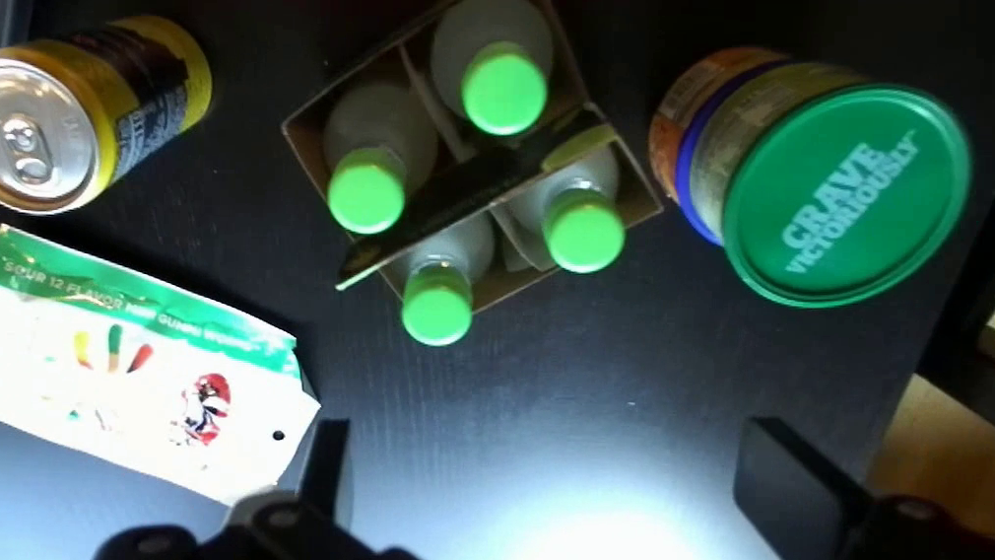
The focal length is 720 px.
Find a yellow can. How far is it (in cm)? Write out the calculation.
Position in the image: (75, 113)
Opposite edges: (61, 39), (99, 195)
Size in pixels = sqrt((99 - 61)^2 + (195 - 39)^2) = 161 px
Physical size: about 5.9 cm
Distance = focal length * physical size / size in pixels = 720 * 5.9 / 161 = 26.4 cm
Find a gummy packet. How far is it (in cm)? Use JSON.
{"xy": [123, 364], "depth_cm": 44.9}
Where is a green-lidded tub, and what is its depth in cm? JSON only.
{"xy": [847, 196], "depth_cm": 27.8}
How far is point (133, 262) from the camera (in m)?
0.438
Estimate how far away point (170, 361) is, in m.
0.452
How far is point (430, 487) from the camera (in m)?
0.516
